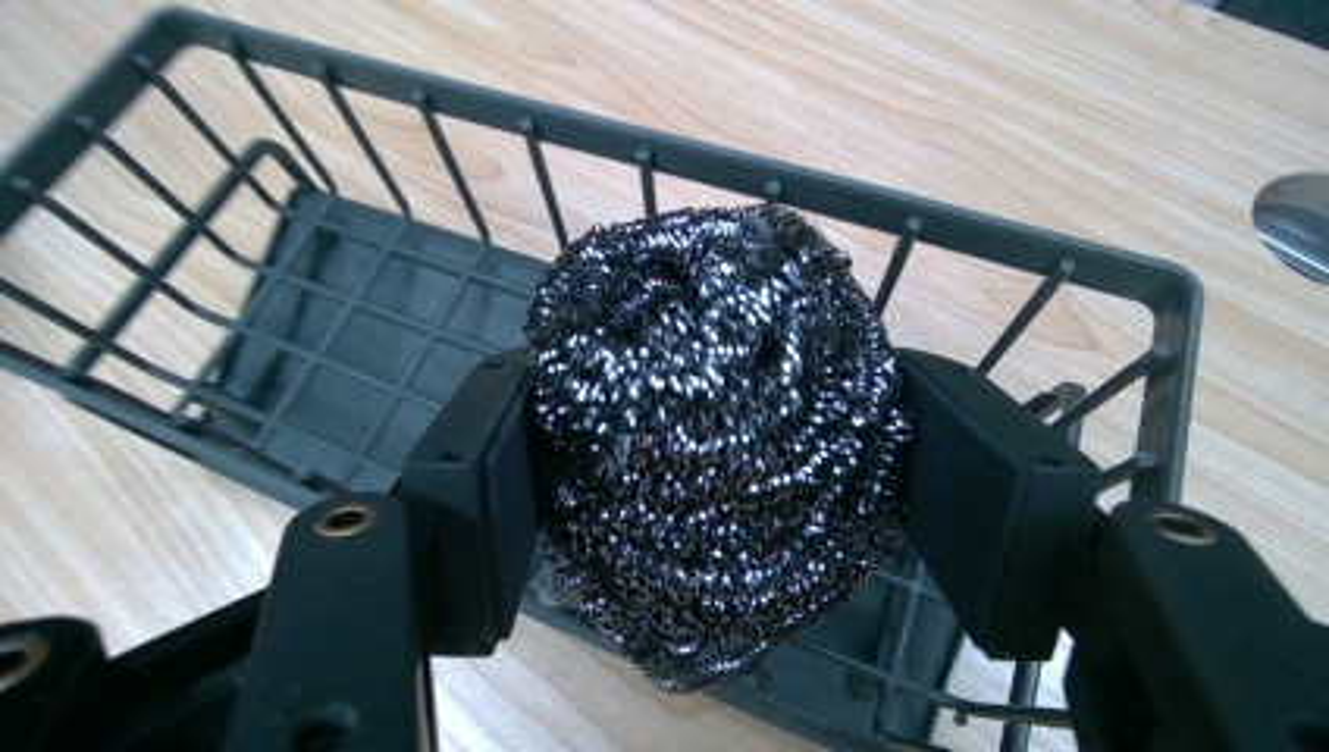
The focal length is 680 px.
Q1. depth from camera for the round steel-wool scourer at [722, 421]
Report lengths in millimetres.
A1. 83 mm

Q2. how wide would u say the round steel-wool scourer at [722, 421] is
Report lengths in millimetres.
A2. 47 mm

